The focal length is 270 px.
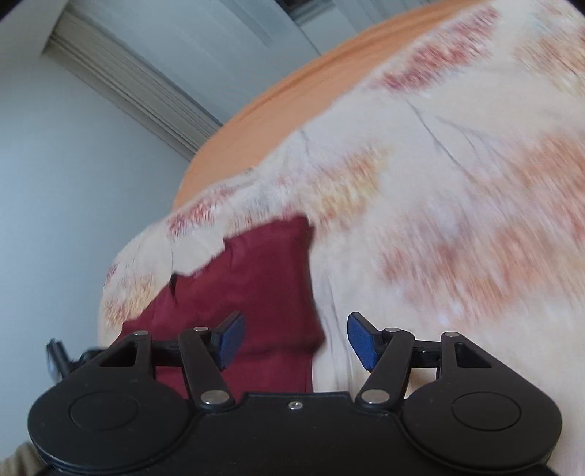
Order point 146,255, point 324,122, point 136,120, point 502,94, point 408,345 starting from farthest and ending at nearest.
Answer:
point 136,120
point 146,255
point 324,122
point 502,94
point 408,345

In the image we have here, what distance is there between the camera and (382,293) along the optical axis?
0.804ft

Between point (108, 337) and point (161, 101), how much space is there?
2188 mm

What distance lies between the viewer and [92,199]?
1523 mm

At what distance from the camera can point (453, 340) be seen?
0.08 meters

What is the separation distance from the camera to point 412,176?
0.28 metres

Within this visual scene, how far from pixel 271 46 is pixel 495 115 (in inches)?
84.39

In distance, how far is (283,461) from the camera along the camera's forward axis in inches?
1.51

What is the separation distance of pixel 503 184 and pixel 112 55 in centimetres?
272.7

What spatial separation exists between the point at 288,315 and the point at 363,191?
17.8 centimetres

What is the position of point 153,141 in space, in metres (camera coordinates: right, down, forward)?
(-1.358, -1.050, 2.183)

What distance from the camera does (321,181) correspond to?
15.17 inches

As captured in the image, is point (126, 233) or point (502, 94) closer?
point (502, 94)

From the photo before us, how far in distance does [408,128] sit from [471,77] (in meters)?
0.13

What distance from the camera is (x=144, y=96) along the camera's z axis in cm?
187.3

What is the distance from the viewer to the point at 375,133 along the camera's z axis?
0.35 m

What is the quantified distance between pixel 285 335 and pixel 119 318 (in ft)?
1.90

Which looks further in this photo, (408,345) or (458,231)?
(458,231)

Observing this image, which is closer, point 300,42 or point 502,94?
point 502,94

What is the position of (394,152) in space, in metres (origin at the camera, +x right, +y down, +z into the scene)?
(0.125, -0.127, 0.317)

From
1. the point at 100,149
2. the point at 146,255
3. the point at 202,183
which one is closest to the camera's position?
the point at 146,255

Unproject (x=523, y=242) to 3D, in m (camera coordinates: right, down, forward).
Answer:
(0.190, -0.008, 0.170)

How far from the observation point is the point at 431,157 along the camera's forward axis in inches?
10.69
